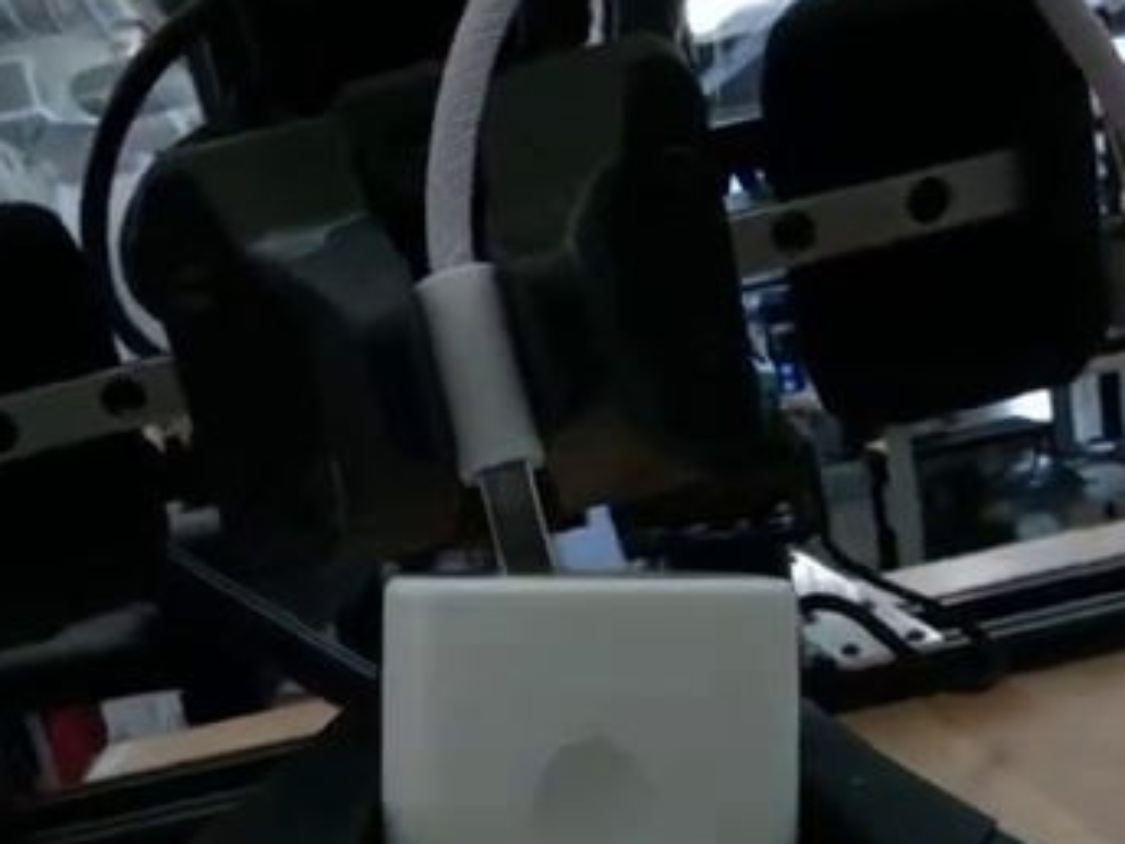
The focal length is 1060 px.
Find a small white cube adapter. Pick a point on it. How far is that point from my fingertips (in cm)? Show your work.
Where the fingertips would meet: at (566, 737), depth ≈ 10.9 cm
Small white cube adapter: at (590, 695), depth ≈ 7.7 cm
Forward = object depth - fingertip depth = 7.7 - 10.9 = -3.2 cm
Right of the fingertips ≈ -0.1 cm
Down from the fingertips ≈ -0.8 cm
Distance = √(forward² + right² + down²) = √((-3.2)² + (-0.1)² + (-0.8)²) = 3.3 cm
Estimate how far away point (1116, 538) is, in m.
0.601
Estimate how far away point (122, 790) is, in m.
0.508
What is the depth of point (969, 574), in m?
0.604
